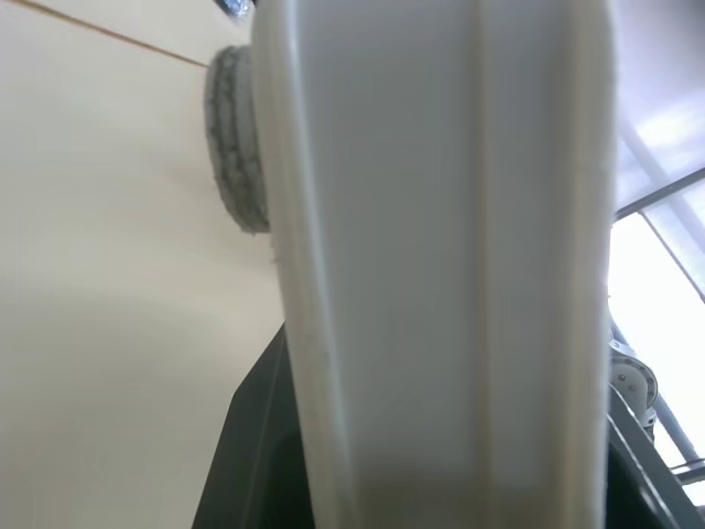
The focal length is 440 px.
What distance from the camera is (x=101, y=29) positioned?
273 millimetres

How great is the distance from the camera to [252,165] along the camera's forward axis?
61mm

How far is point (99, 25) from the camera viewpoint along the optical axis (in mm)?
273

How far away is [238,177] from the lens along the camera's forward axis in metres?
0.062

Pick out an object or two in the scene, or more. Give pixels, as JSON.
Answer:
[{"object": "white box", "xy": [441, 265]}]

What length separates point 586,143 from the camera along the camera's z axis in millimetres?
55
